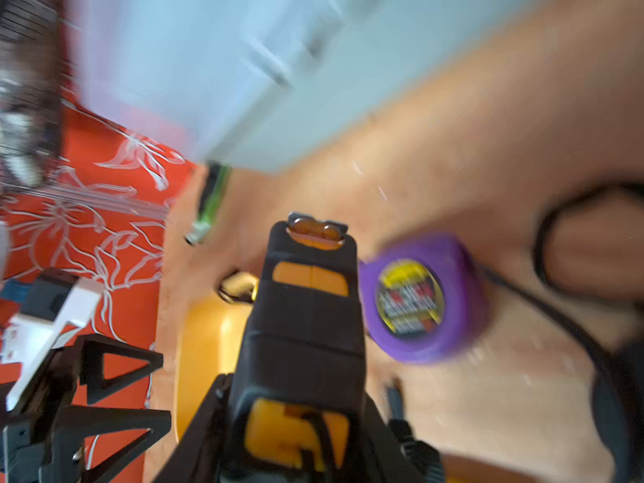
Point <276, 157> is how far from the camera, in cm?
Its depth is about 30.1 cm.

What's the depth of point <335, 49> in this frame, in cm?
That's 16.8 cm.

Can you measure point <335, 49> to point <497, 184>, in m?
I get 0.124 m.

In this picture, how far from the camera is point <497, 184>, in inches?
I'd estimate 6.8 in.

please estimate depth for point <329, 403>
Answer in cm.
Close to 5.9 cm.

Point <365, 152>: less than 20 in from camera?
yes

